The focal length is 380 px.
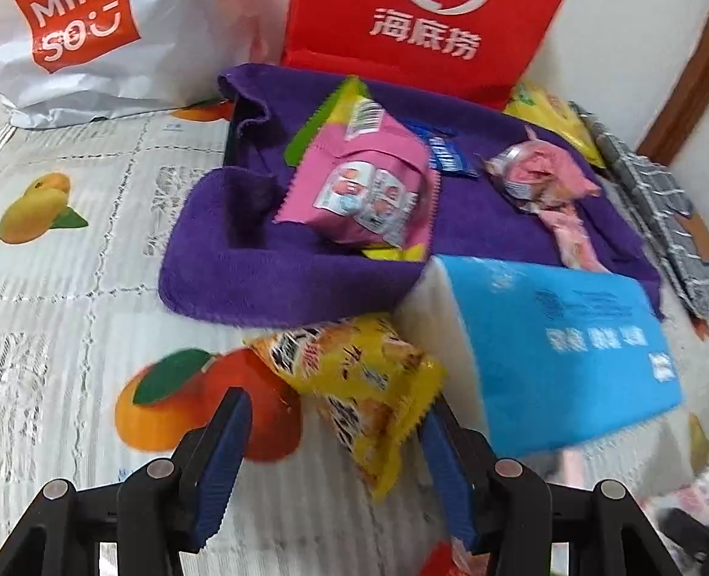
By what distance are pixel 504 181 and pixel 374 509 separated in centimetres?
23.7

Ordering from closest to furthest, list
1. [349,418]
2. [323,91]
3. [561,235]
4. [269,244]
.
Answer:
1. [349,418]
2. [269,244]
3. [561,235]
4. [323,91]

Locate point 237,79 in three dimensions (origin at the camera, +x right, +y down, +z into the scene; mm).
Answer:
(-82, -152, 230)

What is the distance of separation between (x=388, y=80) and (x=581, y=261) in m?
0.22

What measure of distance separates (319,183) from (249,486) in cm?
12.8

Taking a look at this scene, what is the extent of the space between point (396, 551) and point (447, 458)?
0.250ft

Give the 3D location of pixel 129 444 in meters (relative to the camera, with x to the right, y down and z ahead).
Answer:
(-0.092, 0.064, 0.123)

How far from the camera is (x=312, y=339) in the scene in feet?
0.44

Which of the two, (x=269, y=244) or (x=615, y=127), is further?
(x=615, y=127)

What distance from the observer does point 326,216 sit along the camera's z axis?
150 mm

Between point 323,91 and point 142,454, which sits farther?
point 323,91

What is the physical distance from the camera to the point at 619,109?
47.7 centimetres

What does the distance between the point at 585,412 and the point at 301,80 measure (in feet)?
0.96

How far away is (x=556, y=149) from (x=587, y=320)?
170mm

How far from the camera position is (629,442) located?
183mm

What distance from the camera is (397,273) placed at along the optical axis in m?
0.16

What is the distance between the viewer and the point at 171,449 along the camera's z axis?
128mm

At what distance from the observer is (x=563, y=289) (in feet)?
0.49

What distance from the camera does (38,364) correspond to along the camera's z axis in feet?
0.42

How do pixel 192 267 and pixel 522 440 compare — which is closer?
pixel 522 440

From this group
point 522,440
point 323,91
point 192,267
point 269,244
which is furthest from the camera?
point 323,91

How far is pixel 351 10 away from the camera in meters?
0.24

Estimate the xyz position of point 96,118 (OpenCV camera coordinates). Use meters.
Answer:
(-0.215, -0.147, 0.237)
